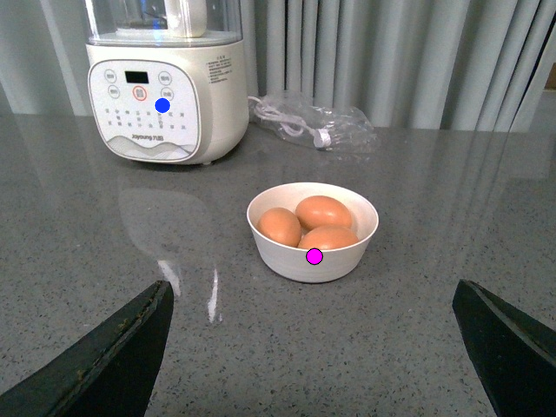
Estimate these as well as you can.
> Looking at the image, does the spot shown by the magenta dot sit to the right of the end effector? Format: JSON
{"estimate": true}
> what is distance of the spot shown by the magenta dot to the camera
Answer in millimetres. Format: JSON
{"estimate_mm": 271}
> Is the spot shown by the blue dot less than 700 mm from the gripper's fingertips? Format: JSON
{"estimate": true}
